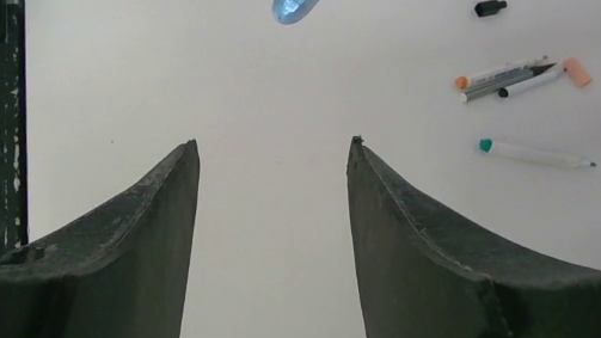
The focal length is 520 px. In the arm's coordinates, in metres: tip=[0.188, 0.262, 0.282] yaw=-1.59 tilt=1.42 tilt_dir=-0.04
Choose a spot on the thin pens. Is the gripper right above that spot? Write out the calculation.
Thin pens: pixel (507, 79)
Spot straight below the gripper: (226, 298)
Error right in the picture ~ 0.264 m
Error up in the picture ~ 0.206 m
Picture right, in the arm's axes = (cos(yaw), sin(yaw)) = (cos(-1.59), sin(-1.59)) = (-0.019, -1.000)
Picture up, in the arm's axes = (-sin(yaw), cos(yaw)) = (1.000, -0.019)
Move = error right * picture right + error up * picture up = 0.264 * (-0.019, -1.000) + 0.206 * (1.000, -0.019) = (0.201, -0.268) m
Goal = tip + move = (0.188, 0.262) + (0.201, -0.268) = (0.389, -0.006) m
Length of the move = sqrt(0.201**2 + (-0.268)**2) = 0.335 m
Lined up (within 0.02 m)? 0.335 >= 0.02, so no
